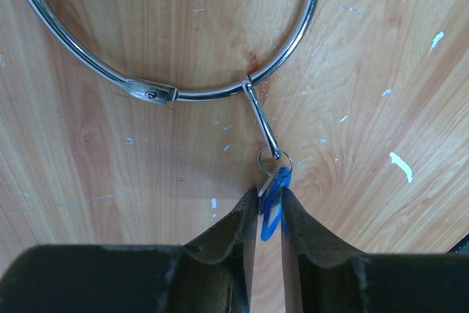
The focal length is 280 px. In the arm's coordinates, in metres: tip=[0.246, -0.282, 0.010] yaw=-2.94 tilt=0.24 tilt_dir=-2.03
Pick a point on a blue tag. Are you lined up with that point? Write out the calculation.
Blue tag: at (271, 199)
Spot straight below the gripper: (268, 192)
Offset right in the image ≈ 0.001 m
Offset up in the image ≈ 0.001 m
Image right, in the arm's axes = (cos(yaw), sin(yaw)) = (cos(-2.94), sin(-2.94)) = (-0.980, -0.200)
Image up, in the arm's axes = (-sin(yaw), cos(yaw)) = (0.200, -0.980)
Move = offset right * image right + offset up * image up = 0.001 * (-0.980, -0.200) + 0.001 * (0.200, -0.980) = (-0.001, -0.001) m
Goal = tip + move = (0.246, -0.282) + (-0.001, -0.001) = (0.245, -0.283) m
Distance to move = sqrt((-0.001)^2 + (-0.001)^2) = 0.001 m
Lined up (within 0.02 m)? 0.001 < 0.02, so yes
